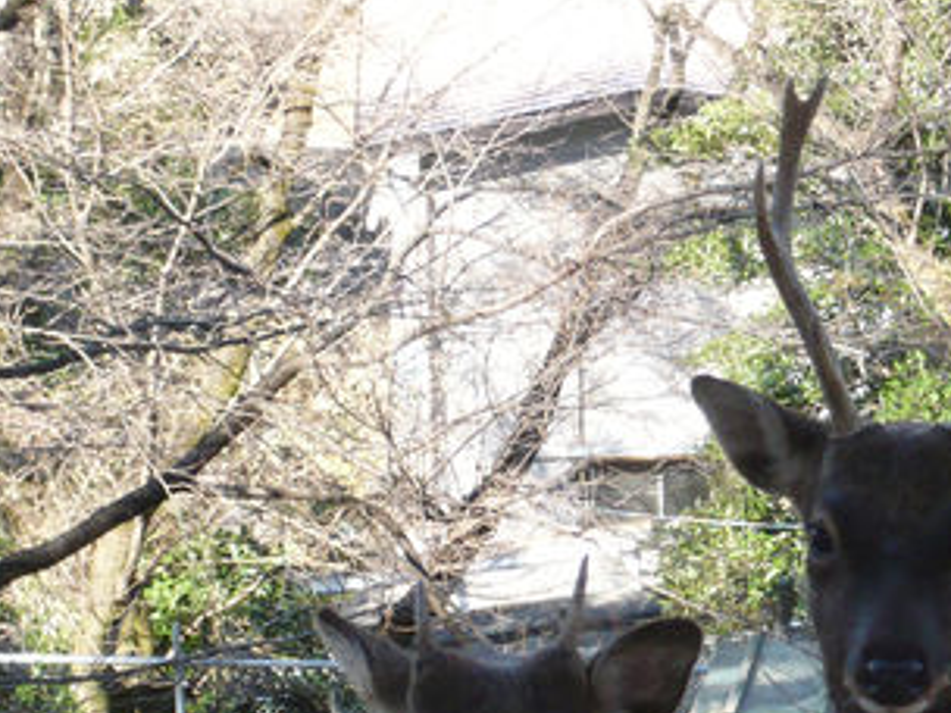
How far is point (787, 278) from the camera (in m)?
3.440
